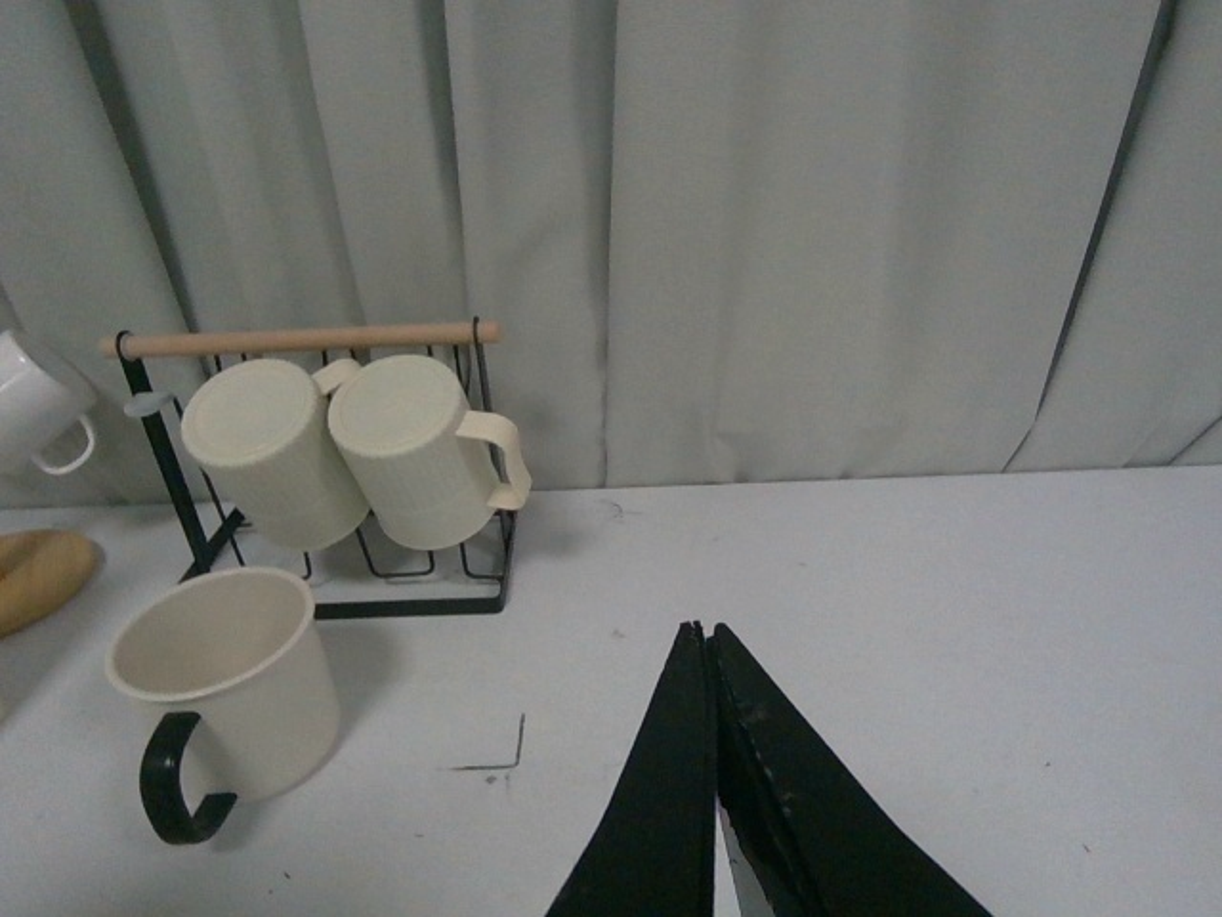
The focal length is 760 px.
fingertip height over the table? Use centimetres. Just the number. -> 26.6
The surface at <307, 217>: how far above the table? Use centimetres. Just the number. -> 23.1
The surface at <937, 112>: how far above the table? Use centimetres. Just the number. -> 28.4
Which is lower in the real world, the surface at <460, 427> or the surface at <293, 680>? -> surface at <293, 680>
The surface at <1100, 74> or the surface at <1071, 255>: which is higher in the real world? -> surface at <1100, 74>
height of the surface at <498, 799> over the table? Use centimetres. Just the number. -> 0.0
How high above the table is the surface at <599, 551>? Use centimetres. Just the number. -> 0.0
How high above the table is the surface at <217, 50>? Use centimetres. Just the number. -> 32.7
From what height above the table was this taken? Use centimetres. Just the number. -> 33.6
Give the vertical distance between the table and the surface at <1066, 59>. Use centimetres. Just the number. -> 31.2
